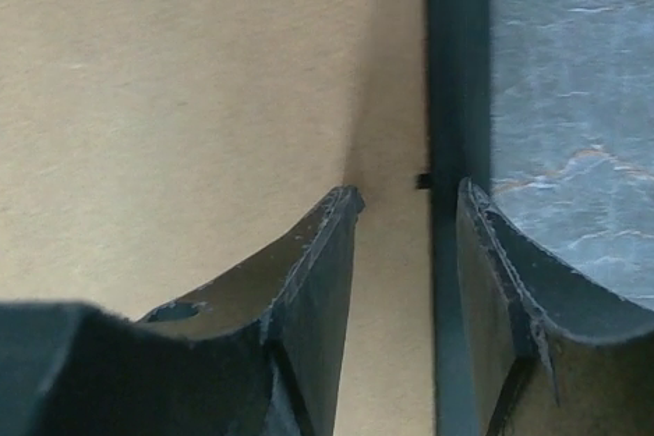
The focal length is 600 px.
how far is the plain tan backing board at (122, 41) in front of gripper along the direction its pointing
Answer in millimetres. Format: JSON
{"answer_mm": 29}
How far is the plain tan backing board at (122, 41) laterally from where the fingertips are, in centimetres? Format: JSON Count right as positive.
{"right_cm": -6.9}
